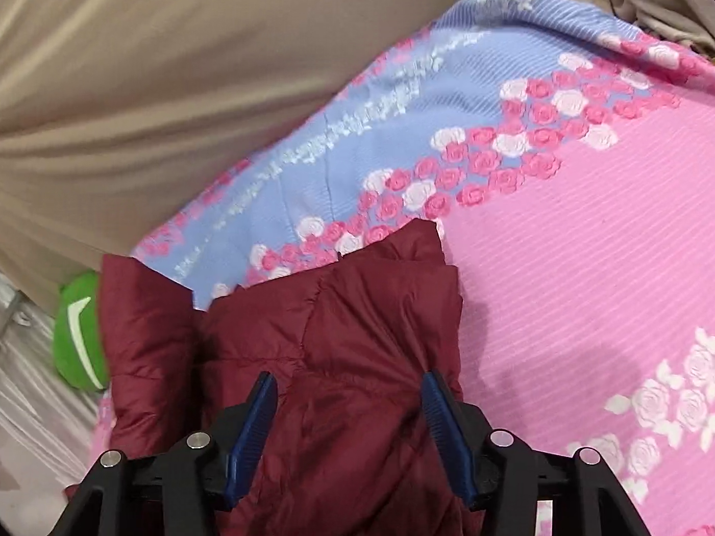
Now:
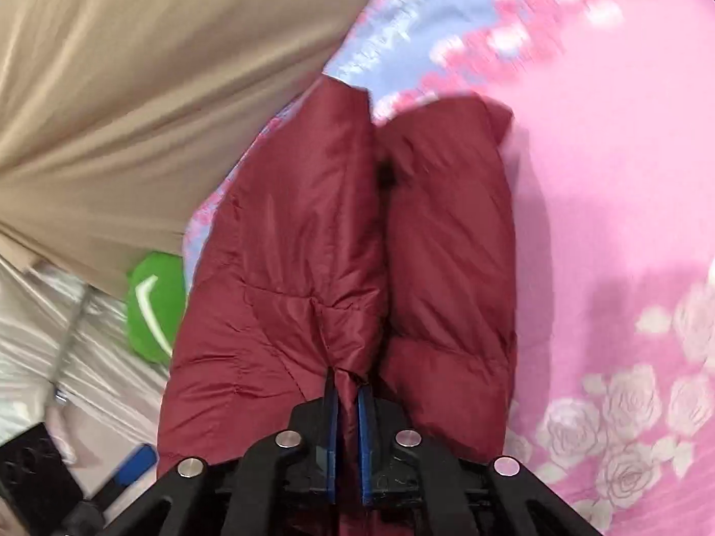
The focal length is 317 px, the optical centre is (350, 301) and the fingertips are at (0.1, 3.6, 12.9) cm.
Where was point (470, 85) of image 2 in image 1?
[469, 182]
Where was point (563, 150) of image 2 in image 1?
[552, 262]
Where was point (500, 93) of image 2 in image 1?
[499, 199]
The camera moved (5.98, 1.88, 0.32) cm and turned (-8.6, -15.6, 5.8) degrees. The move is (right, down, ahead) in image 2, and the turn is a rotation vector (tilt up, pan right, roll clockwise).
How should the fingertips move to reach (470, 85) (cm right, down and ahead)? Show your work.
Match in image 1: (469, 182)
Lens distortion: too large to triangulate
Estimated depth: about 19.7 cm
Right of the camera: about 9.6 cm
Down from the camera: about -17.3 cm
From the fingertips = (right, down, depth) - fingertips = (9.6, -17.3, 19.7) - (0.1, 3.6, 12.9) = (9.5, -20.9, 6.8) cm
Is that point where the fingertips would close? no
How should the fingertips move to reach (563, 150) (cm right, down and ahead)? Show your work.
Match in image 1: (552, 262)
Lens distortion: large, but it has little effect on this depth
With the camera's turn undone = (552, 262) rotated by (8.6, 15.6, -5.8) degrees = (707, 162)
Shift in x = 707 - 563 = 144 px
Pixels from centre = 707 - 350 = 357 px
Depth = (focal length * move right - pixels from centre * move ahead) / shift = (317 * 5.98 - 357 * 0.32) / 144 = (1895.66 - 114.24) / 144 = 1781.42 / 144 = 12.4 cm
Right of the camera: about 11.2 cm
Down from the camera: about -7.9 cm
From the fingertips = (right, down, depth) - fingertips = (11.2, -7.9, 12.4) - (0.1, 3.6, 12.9) = (11.1, -11.5, -0.5) cm
Is that point where the fingertips would close? no
